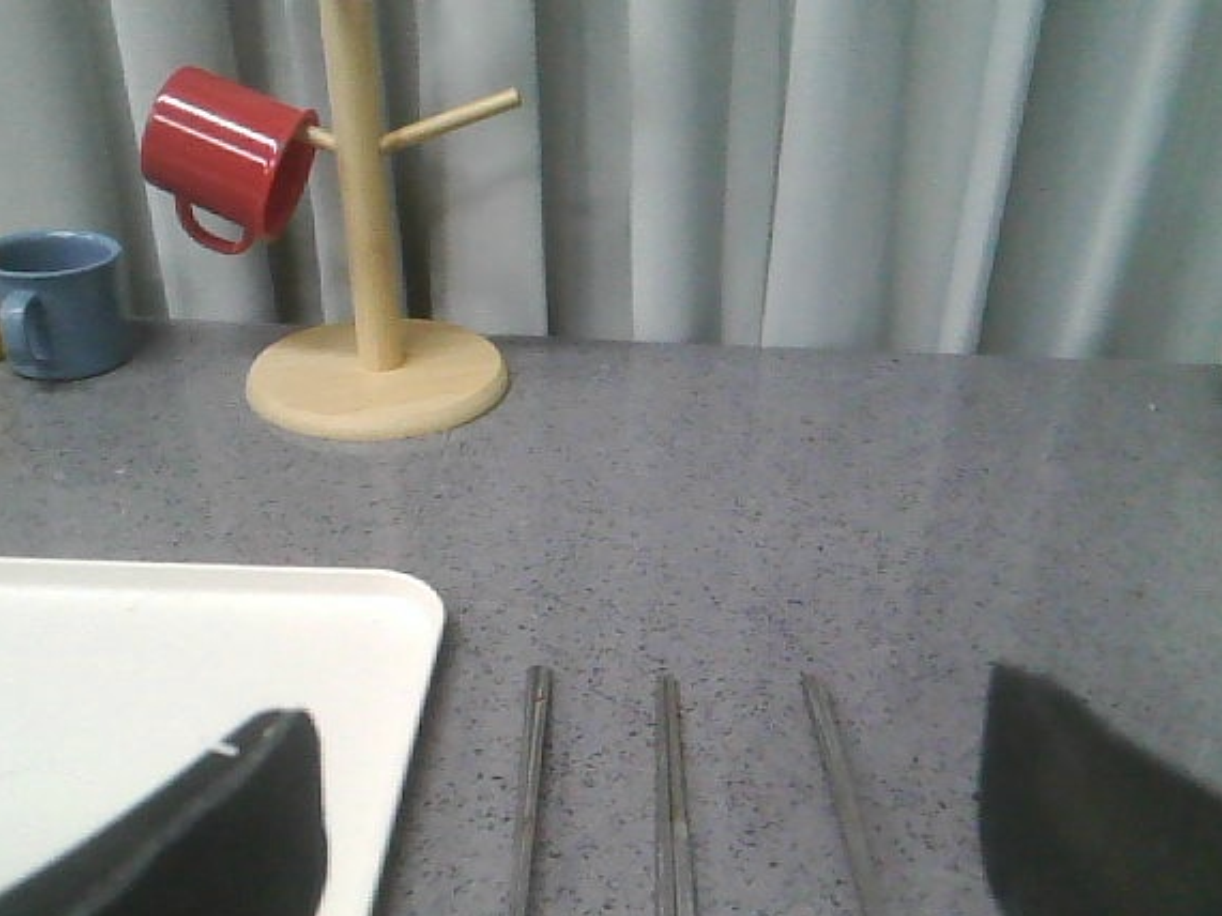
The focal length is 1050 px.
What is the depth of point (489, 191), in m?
0.647
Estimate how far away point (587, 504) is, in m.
0.520
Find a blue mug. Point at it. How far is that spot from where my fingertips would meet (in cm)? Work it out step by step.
Where the fingertips would meet: at (666, 778), depth ≈ 11.7 cm
Blue mug: at (50, 279), depth ≈ 57.5 cm
Forward = object depth - fingertip depth = 57.5 - 11.7 = 45.8 cm
Right of the fingertips ≈ -32.2 cm
Down from the fingertips ≈ -14.5 cm
Straight-line distance = √(forward² + right² + down²) = √(45.8² + (-32.2)² + (-14.5)²) = 57.8 cm
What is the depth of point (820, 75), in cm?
61.8
